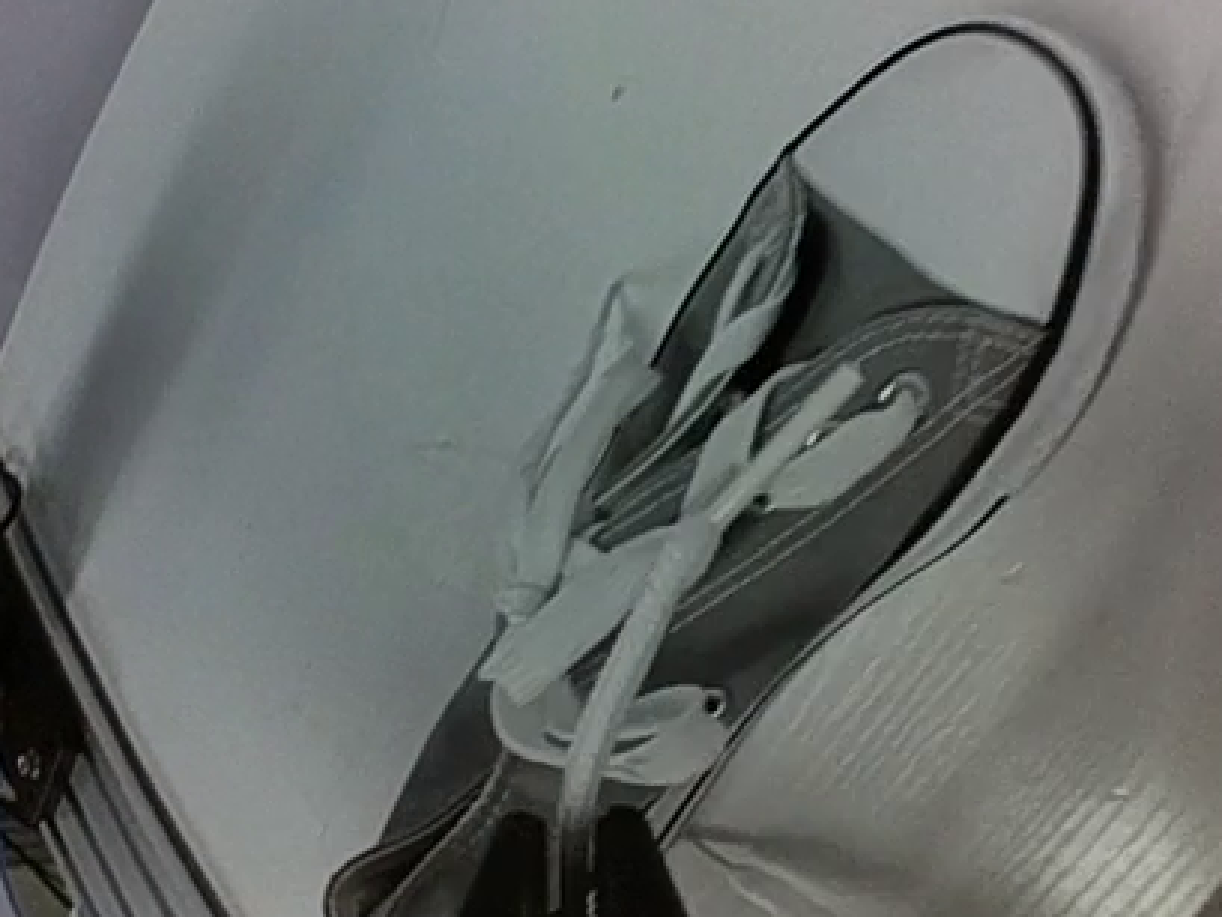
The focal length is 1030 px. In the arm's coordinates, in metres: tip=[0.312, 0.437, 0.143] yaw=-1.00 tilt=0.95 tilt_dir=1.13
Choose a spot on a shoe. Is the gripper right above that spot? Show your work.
Shoe: pixel (781, 434)
Where the gripper would land: (974, 711)
Gap right in the picture ≈ -0.018 m
Gap up in the picture ≈ 0.057 m
Picture right, in the arm's axes = (cos(yaw), sin(yaw)) = (cos(-1.00), sin(-1.00)) = (0.540, -0.841)
Picture up, in the arm's axes = (-sin(yaw), cos(yaw)) = (0.841, 0.540)
Move = gap right × picture right + gap up × picture up = -0.018 × (0.540, -0.841) + 0.057 × (0.841, 0.540) = (0.038, 0.046) m
New position = tip + move = (0.312, 0.437) + (0.038, 0.046) = (0.350, 0.483) m
Distance to move = √(0.038² + 0.046²) = 0.060 m
Lined up (within 0.02 m)? 0.060 ≥ 0.02, so no
